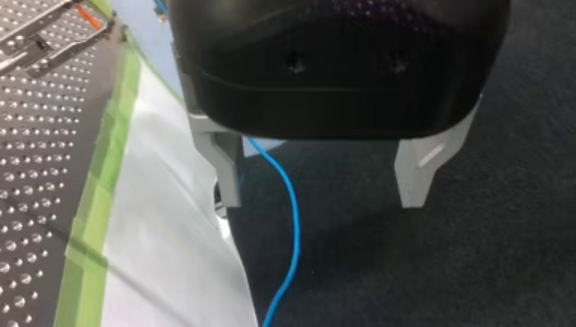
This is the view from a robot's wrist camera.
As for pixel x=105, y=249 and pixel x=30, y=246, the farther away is pixel x=105, y=249.
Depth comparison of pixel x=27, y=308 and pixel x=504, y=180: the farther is pixel x=504, y=180.
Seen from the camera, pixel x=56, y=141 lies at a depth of 46cm.
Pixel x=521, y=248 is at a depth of 66cm.
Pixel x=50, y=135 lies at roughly 46cm from the camera.
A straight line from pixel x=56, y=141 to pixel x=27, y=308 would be 18cm long.
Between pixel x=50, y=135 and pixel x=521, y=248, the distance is 63cm.
